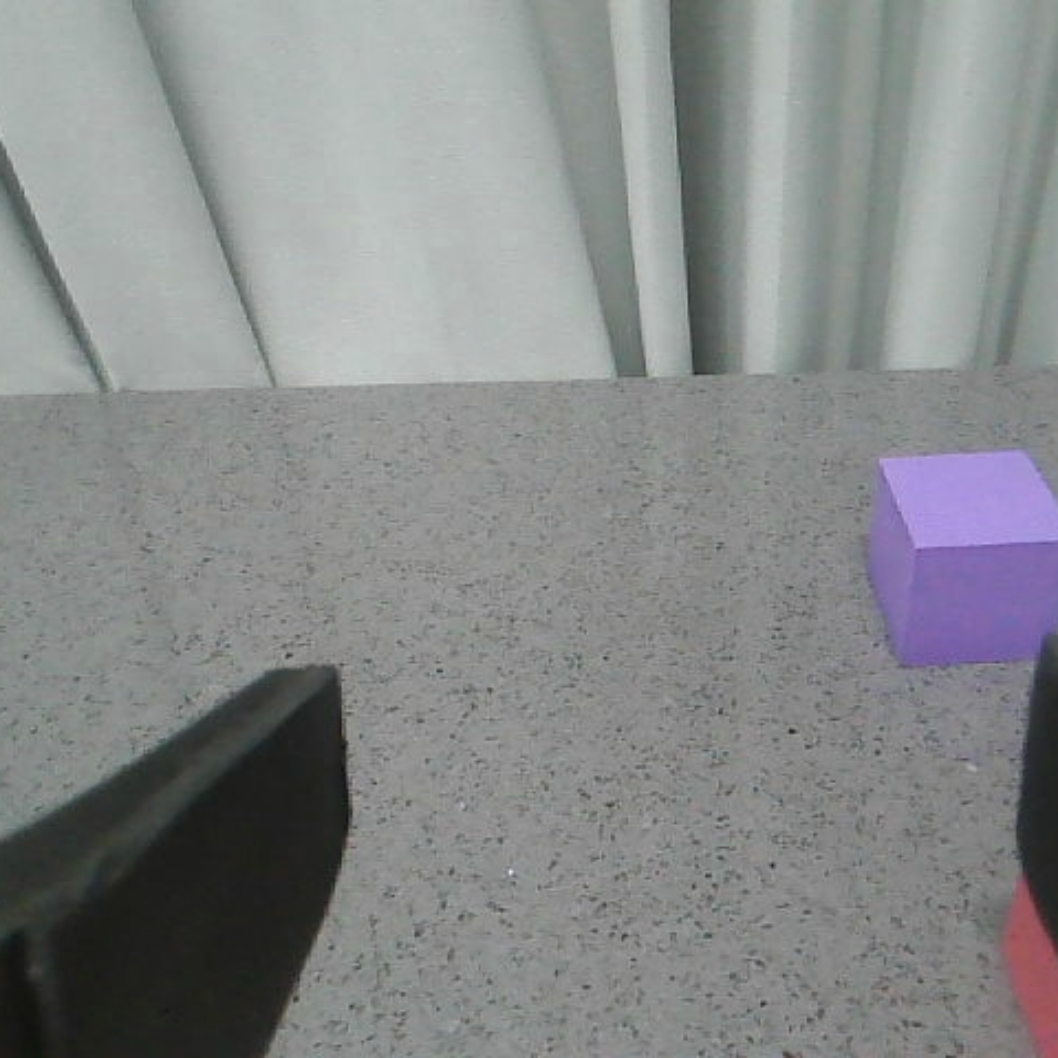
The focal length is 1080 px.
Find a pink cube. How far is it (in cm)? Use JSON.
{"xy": [1045, 990], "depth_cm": 29.3}
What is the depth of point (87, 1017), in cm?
6.4
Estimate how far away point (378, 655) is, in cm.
43.7
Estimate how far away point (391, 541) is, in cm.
50.0
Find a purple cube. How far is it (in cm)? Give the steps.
Location: (977, 556)
Edges: (970, 454), (978, 661)
Apparent span = sqrt((978 - 970)^2 + (661 - 454)^2) = 207 px
True span: about 8.2 cm
Depth = focal length * true span / apparent span = 1080 * 8.2 / 207 = 42.8 cm
